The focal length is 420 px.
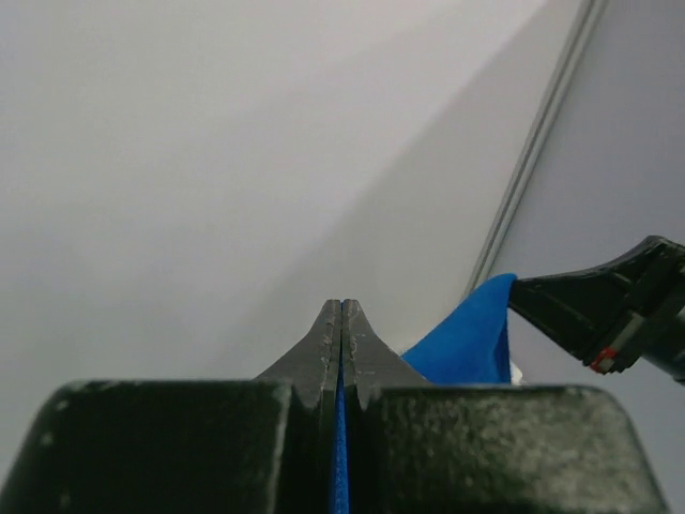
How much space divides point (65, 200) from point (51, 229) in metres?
0.037

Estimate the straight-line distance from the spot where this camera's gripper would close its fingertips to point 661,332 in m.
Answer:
0.254

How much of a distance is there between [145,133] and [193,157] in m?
0.058

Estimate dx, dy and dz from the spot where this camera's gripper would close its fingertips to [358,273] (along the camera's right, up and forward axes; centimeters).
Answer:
(2.7, -1.2, 59.4)

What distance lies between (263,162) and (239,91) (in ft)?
0.303

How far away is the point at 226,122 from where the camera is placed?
19.15 inches

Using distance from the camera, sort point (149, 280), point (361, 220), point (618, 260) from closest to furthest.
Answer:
point (618, 260) → point (149, 280) → point (361, 220)

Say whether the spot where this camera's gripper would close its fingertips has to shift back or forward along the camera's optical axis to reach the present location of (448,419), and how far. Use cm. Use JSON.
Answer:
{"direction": "back", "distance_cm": 11.7}

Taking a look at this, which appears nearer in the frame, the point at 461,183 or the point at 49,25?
the point at 49,25

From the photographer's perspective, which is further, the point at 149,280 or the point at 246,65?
the point at 149,280

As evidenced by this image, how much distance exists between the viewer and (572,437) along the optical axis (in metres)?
0.031

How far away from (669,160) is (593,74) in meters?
0.203

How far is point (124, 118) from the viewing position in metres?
0.429

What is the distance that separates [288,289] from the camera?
67.3cm

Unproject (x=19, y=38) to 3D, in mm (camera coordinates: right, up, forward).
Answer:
(-278, 188, 357)

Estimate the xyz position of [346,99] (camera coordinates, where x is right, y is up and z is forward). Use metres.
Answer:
(0.003, 0.210, 0.556)

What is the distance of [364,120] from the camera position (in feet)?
1.927

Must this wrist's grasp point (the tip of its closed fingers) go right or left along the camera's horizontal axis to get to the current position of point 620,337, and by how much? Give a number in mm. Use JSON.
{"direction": "right", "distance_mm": 197}

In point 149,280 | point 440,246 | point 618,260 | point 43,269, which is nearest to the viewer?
point 618,260

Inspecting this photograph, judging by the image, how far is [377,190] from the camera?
0.667 metres

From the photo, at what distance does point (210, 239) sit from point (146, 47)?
23.4cm

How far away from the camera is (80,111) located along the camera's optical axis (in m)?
0.406

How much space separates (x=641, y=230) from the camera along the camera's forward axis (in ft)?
2.250

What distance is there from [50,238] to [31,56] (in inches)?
7.20

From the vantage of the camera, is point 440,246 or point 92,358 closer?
point 92,358

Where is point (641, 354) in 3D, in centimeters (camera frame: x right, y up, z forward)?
(20.9, -6.9, 28.8)

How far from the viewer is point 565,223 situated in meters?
0.793
